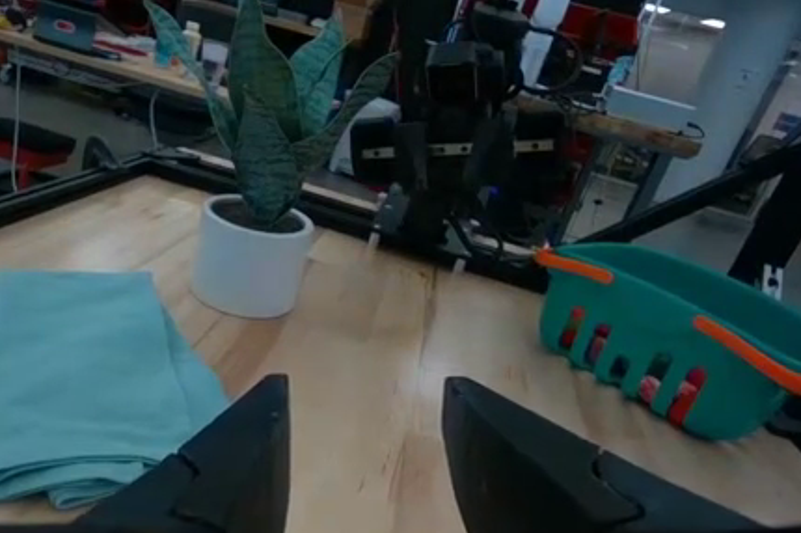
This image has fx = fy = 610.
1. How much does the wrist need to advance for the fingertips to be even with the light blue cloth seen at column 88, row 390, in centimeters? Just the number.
21.1
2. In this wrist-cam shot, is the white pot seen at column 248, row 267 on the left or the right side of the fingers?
left
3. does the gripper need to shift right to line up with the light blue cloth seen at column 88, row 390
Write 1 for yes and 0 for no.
0
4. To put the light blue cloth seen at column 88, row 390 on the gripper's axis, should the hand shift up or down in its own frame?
down
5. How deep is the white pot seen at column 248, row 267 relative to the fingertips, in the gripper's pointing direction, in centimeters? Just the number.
36.3
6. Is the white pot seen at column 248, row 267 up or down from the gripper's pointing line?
down
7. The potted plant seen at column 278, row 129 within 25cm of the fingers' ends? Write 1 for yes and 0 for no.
0
